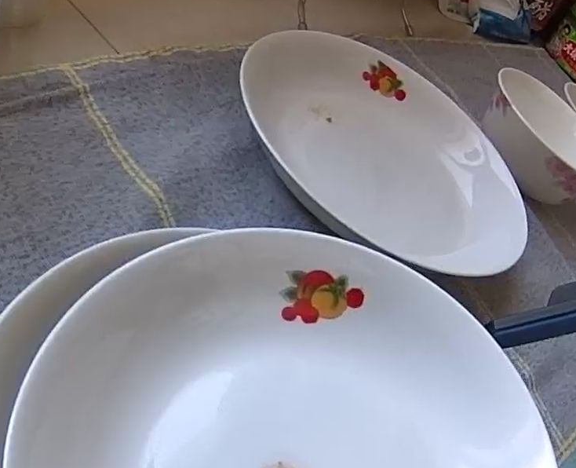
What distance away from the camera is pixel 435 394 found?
202 millimetres

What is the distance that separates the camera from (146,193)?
0.837 feet

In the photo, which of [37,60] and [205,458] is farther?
[37,60]

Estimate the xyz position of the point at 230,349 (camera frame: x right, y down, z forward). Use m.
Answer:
(-0.018, 0.036, 0.180)

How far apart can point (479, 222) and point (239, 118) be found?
149mm

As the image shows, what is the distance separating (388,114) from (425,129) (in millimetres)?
27

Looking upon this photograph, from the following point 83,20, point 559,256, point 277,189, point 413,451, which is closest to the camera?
point 413,451

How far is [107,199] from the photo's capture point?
0.817 feet

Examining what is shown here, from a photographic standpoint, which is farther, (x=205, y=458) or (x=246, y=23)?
(x=246, y=23)

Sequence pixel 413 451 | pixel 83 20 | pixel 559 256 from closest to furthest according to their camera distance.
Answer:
pixel 413 451
pixel 83 20
pixel 559 256

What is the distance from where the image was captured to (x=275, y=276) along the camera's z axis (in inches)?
7.56

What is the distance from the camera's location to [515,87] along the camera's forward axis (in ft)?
1.403

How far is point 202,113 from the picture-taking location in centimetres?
31.2

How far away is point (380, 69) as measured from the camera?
0.378m

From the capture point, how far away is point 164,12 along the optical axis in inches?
14.74

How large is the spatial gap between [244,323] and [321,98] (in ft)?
0.679

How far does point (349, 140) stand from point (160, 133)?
113 millimetres

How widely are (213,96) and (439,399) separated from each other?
0.207 meters

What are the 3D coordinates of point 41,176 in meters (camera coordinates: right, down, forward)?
(-0.107, -0.029, 0.243)

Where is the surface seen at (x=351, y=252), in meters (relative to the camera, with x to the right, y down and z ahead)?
(0.022, 0.006, 0.205)

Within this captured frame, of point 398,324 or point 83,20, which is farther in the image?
point 83,20

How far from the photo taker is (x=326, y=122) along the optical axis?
343mm
